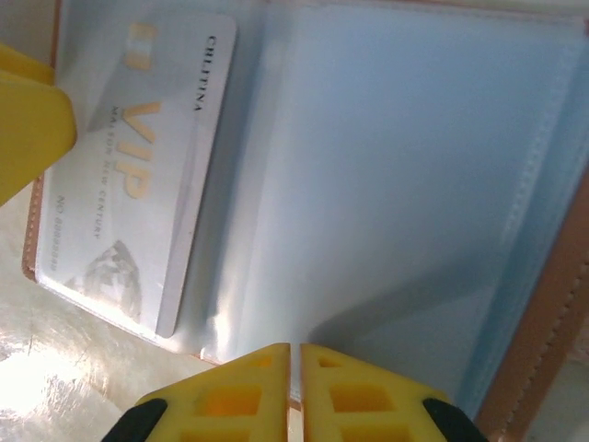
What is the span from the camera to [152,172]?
98mm

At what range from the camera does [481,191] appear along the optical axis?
74 mm

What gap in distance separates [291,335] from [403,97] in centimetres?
6.3

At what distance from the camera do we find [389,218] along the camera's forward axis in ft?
0.265

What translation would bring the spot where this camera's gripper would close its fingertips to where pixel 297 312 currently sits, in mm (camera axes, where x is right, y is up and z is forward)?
(0, 13, -2)

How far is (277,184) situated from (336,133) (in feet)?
0.062

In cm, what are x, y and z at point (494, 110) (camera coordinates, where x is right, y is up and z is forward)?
(4.0, 2.3, 7.2)

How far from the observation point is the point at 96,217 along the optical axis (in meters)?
0.109

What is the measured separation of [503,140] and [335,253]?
42mm

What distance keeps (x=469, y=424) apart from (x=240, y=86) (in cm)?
8.4

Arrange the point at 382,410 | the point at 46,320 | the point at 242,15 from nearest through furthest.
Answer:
1. the point at 382,410
2. the point at 242,15
3. the point at 46,320

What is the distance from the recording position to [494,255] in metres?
0.075

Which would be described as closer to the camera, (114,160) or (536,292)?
(536,292)

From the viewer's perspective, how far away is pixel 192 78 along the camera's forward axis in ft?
0.298

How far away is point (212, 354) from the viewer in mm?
104

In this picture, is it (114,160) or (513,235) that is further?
(114,160)

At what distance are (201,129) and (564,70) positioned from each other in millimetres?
78

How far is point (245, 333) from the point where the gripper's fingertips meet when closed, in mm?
16

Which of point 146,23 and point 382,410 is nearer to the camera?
point 382,410

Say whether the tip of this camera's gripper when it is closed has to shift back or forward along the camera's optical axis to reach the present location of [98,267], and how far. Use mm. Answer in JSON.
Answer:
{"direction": "forward", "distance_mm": 18}

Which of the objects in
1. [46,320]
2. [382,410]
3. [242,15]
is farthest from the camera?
[46,320]

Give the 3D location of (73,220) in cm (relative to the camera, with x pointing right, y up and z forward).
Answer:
(-7.0, 0.1, 11.3)

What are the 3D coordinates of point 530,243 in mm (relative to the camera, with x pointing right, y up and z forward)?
(48, -4, 72)

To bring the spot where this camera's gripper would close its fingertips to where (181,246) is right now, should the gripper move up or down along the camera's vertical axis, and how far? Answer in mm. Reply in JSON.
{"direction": "up", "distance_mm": 30}

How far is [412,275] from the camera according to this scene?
0.081 meters

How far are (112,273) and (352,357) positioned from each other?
0.246ft

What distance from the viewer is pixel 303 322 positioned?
91 mm
